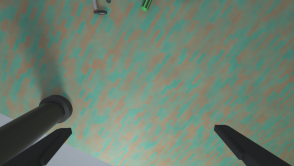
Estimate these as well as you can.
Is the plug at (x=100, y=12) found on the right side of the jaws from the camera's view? no
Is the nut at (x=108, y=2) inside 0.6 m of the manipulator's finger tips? yes
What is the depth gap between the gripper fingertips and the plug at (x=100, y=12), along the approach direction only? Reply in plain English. In the gripper's forward direction, the gap from the tips to the plug at (x=100, y=12) measures 272 mm.
